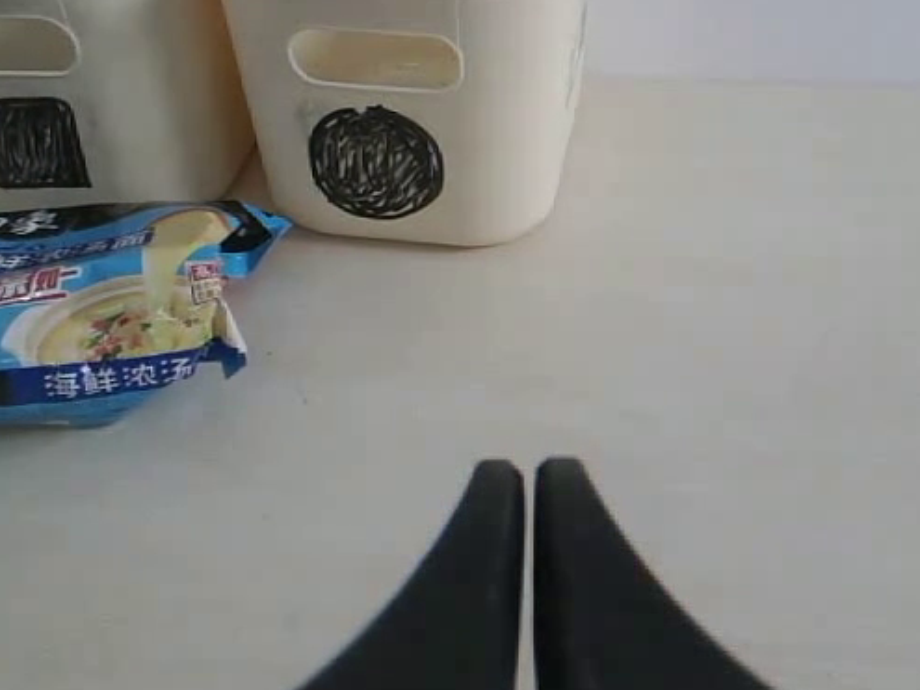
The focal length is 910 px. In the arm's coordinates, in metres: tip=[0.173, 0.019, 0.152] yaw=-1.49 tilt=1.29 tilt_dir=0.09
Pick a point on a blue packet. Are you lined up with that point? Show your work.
Blue packet: at (90, 318)
Spot straight below the gripper: below the picture
Error right in the picture ~ -0.170 m
Error up in the picture ~ 0.193 m
Picture right, in the arm's axes = (cos(yaw), sin(yaw)) = (cos(-1.49), sin(-1.49)) = (0.081, -0.997)
Picture up, in the arm's axes = (-sin(yaw), cos(yaw)) = (0.997, 0.081)
Move = error right * picture right + error up * picture up = -0.170 * (0.081, -0.997) + 0.193 * (0.997, 0.081) = (0.179, 0.185) m
Target = tip + move = (0.173, 0.019) + (0.179, 0.185) = (0.352, 0.204) m
Length of the move = sqrt(0.179**2 + 0.185**2) = 0.257 m
Lined up (within 0.02 m)? 0.257 >= 0.02, so no
